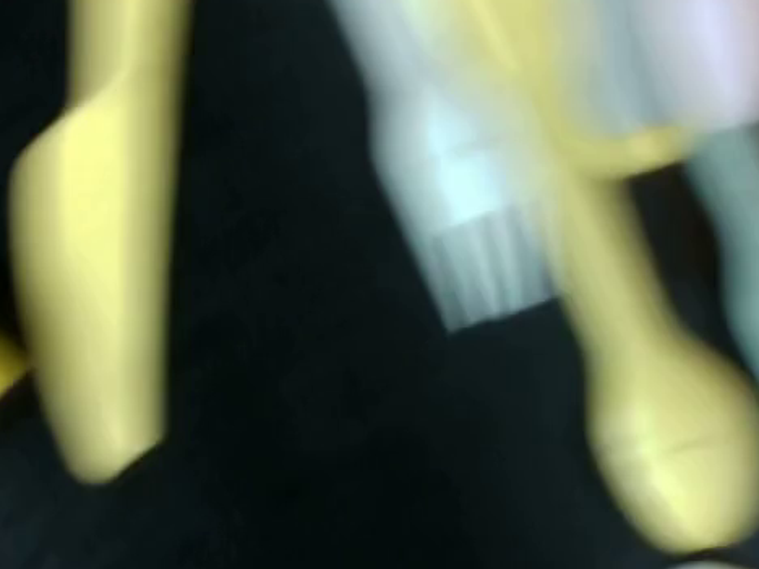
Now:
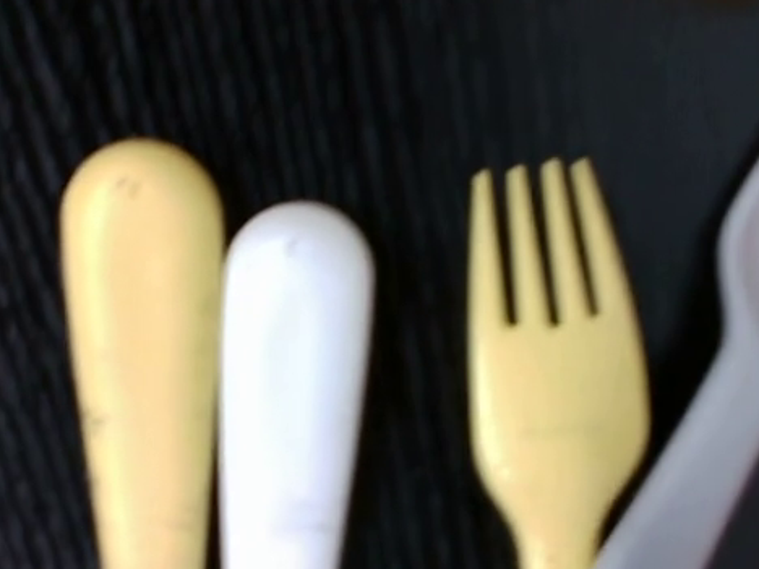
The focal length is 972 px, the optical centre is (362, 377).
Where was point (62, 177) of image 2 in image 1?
out of view
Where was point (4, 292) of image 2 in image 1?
out of view
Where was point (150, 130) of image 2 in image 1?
out of view
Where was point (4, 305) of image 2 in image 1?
out of view
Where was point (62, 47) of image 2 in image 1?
out of view
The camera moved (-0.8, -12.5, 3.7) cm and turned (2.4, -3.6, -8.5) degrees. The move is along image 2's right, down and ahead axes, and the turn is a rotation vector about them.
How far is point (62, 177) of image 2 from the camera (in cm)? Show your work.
In image 1: out of view, so can't triangulate
Depth ≈ 14.2 cm
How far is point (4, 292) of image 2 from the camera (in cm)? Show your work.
In image 1: out of view, so can't triangulate
Depth ≈ 14.4 cm
